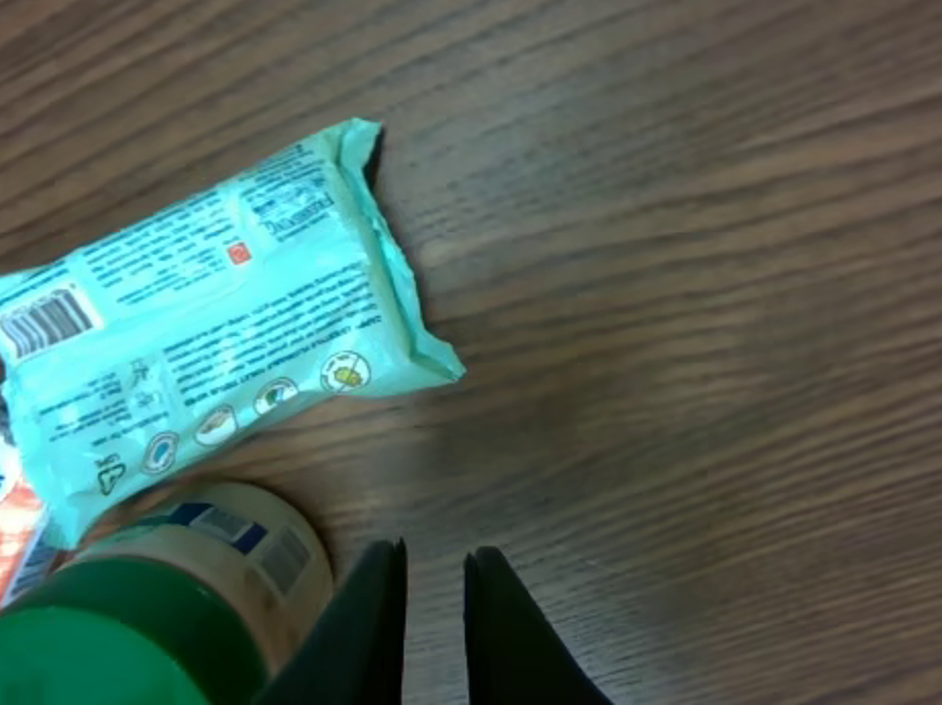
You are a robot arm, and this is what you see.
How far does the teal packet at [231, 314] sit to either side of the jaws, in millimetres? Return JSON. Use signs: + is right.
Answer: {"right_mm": -57}
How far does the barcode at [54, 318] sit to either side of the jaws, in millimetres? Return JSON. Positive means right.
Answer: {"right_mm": -107}
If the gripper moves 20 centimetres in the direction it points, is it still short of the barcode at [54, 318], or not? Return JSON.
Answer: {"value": false}
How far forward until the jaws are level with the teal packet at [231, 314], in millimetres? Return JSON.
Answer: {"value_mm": 91}
